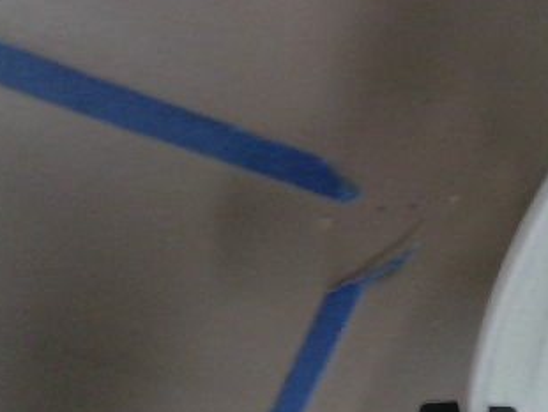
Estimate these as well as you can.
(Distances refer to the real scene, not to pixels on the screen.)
(1) How far do you reckon the point at (301, 76) is from the point at (271, 18)? No need to be exact.
Solution: 18 mm
(2) How far is the point at (172, 202) from me, looking through this camera? No need to be exact.
Solution: 238 mm
(3) What distance separates the point at (209, 324) from the camera? No need to be exact.
Solution: 252 mm
(4) Please compute the straight-line distance between the point at (94, 289) and the point at (140, 15). No need to be exact.
Solution: 78 mm
